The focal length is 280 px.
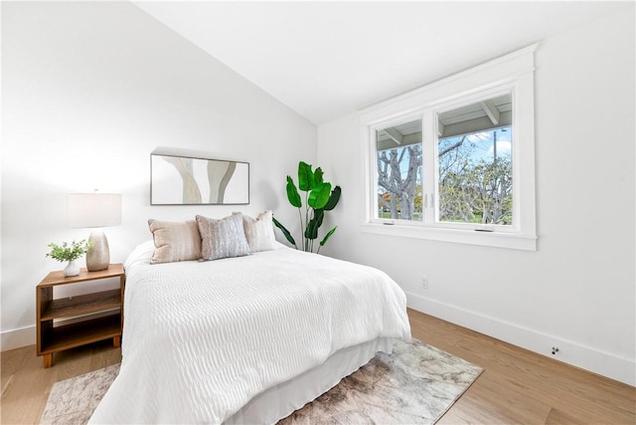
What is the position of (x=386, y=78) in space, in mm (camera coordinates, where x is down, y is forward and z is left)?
(-1326, 2766, -673)

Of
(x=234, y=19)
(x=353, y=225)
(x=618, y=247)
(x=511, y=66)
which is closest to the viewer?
(x=618, y=247)

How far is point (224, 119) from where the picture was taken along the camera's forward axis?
320cm

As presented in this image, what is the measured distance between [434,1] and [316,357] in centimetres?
240

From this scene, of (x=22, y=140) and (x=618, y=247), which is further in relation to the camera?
(x=22, y=140)

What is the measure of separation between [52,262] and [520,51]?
4041 mm

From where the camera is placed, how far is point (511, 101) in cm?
225

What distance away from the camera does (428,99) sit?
2.69 meters

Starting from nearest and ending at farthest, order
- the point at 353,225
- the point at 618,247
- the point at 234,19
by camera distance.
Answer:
the point at 618,247, the point at 234,19, the point at 353,225

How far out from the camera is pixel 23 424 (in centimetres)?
141

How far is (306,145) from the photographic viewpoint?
3969 mm

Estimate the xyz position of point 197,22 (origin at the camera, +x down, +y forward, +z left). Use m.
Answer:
(-1.83, 2.70, 1.16)

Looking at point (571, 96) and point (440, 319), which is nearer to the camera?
point (571, 96)

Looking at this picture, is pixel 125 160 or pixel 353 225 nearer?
pixel 125 160

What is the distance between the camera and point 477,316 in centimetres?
239

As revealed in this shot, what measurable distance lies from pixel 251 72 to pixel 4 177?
2383 mm

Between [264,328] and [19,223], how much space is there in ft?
7.54

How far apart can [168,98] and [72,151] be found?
3.21 feet

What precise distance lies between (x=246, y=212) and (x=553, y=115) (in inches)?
117

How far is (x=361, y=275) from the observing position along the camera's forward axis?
1837 mm

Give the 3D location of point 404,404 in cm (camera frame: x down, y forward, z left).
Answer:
(105, 154, -48)

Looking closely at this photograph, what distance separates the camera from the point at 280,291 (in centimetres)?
152

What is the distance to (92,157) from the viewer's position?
2451mm
